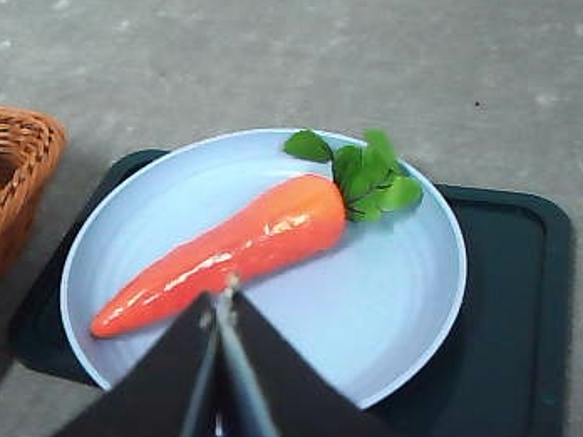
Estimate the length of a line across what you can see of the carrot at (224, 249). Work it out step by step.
True size ≈ 12.2 cm
Opposite edges: (115, 296), (342, 199)
Size in pixels = √((342 - 115)² + (296 - 199)²) = 247 px
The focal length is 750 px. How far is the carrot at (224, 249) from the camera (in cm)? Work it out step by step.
Depth = focal length · true size / size in pixels = 750 · 12.2 / 247 = 37.0 cm
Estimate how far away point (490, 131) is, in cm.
45.5
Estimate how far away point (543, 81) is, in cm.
48.1
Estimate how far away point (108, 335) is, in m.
0.362
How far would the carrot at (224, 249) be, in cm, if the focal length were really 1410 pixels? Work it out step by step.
Depth = focal length · true size / size in pixels = 1410 · 12.2 / 247 = 69.6 cm
